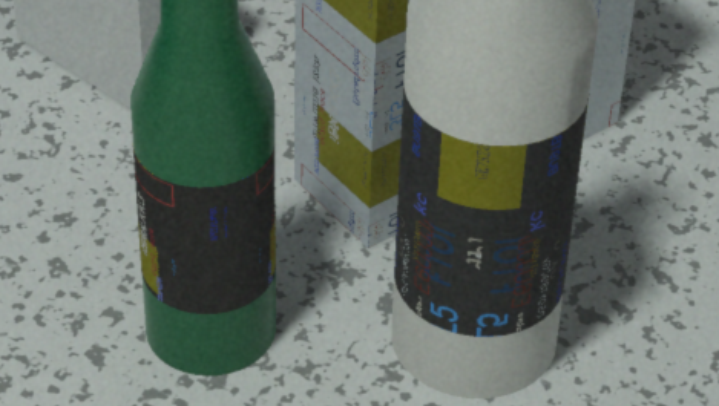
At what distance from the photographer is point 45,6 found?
1066mm

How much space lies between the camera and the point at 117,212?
3.299 ft

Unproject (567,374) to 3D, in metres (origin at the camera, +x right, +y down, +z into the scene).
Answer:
(0.094, 0.078, 0.934)

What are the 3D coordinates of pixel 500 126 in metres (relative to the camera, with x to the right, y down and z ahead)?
(0.055, -0.030, 0.813)

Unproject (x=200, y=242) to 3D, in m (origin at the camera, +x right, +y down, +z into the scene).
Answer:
(-0.067, 0.017, 0.871)

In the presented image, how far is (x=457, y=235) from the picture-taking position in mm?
857

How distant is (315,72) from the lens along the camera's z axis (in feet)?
3.16

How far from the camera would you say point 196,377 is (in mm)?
927

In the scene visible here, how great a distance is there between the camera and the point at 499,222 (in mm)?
849

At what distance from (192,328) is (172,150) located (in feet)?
0.34

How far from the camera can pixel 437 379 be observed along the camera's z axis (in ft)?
3.02

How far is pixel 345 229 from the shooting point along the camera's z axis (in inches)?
39.40

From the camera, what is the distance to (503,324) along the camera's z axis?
89.0 centimetres
